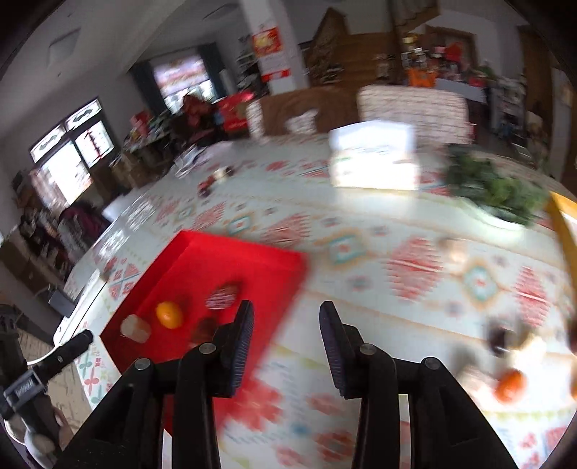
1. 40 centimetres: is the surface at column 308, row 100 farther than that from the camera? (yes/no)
Yes
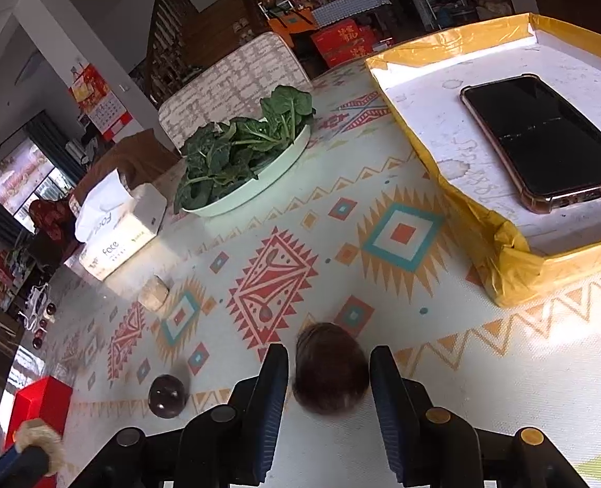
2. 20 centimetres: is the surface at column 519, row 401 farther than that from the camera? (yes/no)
No
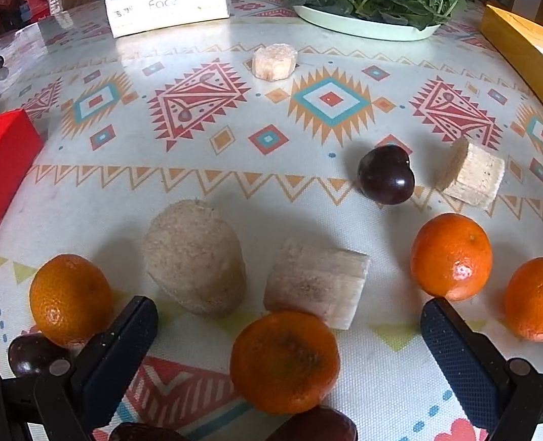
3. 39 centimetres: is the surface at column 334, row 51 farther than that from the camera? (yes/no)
No
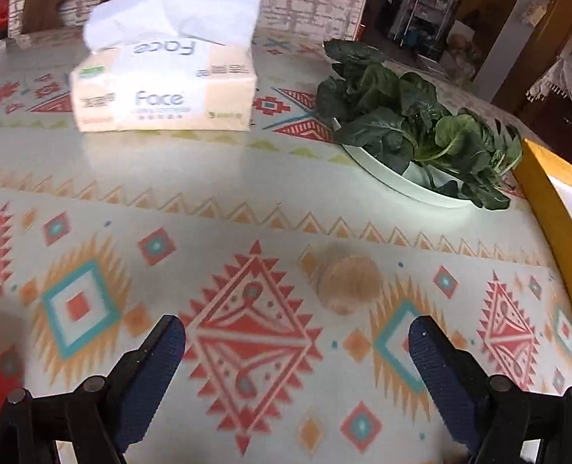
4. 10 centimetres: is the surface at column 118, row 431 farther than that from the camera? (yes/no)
No
